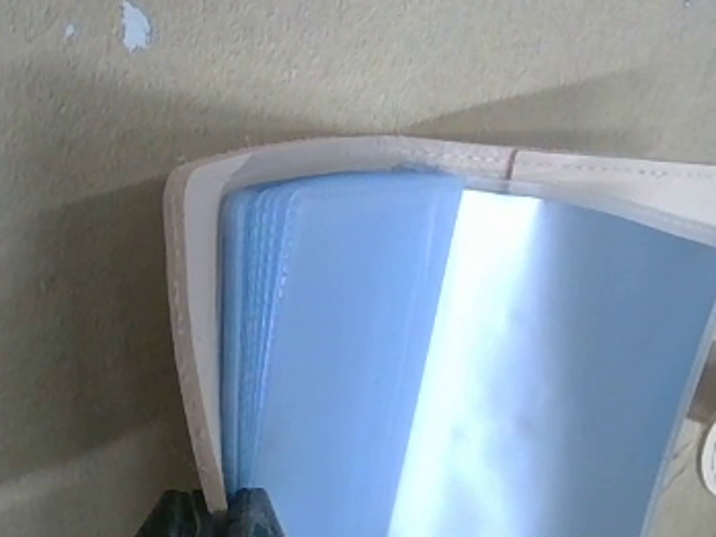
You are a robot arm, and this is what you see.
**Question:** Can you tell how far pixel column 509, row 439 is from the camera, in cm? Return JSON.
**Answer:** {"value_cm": 19.0}

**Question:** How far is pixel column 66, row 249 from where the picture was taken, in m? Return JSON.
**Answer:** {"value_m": 0.142}

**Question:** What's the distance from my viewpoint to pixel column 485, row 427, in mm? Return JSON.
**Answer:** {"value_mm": 189}

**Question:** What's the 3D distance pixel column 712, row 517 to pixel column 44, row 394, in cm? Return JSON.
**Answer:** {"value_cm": 29.3}

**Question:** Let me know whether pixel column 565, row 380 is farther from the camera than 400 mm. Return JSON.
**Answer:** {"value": false}

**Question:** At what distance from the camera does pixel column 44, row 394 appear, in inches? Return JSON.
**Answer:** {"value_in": 5.8}

